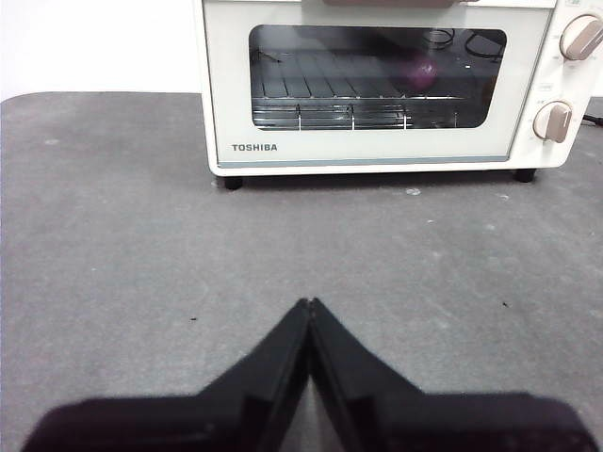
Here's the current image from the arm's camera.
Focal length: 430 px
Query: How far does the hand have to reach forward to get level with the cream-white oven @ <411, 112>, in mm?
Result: About 308 millimetres, forward only.
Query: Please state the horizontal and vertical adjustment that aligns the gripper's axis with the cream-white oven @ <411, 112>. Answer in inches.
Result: The gripper should go 3.7 inches right and 1.2 inches up.
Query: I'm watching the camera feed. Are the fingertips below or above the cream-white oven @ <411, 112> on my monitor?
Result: The fingertips appear below the cream-white oven @ <411, 112> in the image.
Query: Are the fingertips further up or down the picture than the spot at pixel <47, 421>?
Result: In the picture, the fingertips appear further up.
